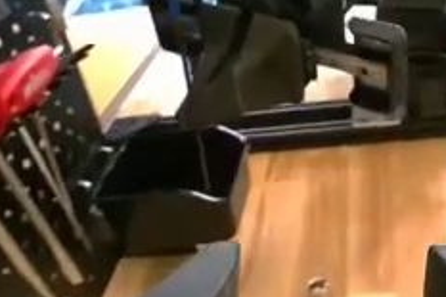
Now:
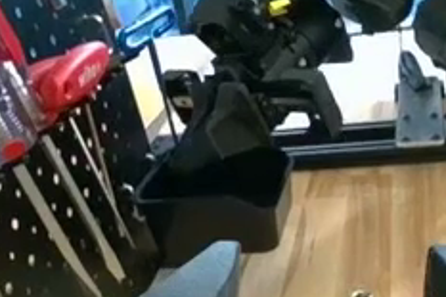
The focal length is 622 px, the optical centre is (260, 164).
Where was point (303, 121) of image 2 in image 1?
hidden
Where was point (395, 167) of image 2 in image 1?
[351, 148]
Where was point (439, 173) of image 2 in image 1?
[394, 153]
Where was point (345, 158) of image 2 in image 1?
[302, 139]
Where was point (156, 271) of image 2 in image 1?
[116, 262]
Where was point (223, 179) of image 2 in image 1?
[180, 168]
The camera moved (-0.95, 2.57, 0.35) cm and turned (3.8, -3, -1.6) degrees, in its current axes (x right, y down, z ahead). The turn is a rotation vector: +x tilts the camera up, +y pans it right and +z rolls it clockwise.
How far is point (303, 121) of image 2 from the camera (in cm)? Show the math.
Match in image 1: hidden, so can't triangulate
Estimated depth ≈ 75.9 cm
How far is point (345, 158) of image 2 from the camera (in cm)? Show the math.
Match in image 1: (302, 139)
Lens distortion: small
With the camera's turn undone = (302, 139) rotated by (-3.8, 3, 1.6) degrees = (335, 182)
Parallax in y = 182 − 158 = 24 px
Pixels from centre = 182 − 164 = 18 px
Depth = (focal length × move down − pixels from centre × move ahead) / parallax = (622 × 2.57 − 18 × 0.35) / 24 = (1598.54 − 6.3) / 24 = 1592.24 / 24 = 66.3 cm
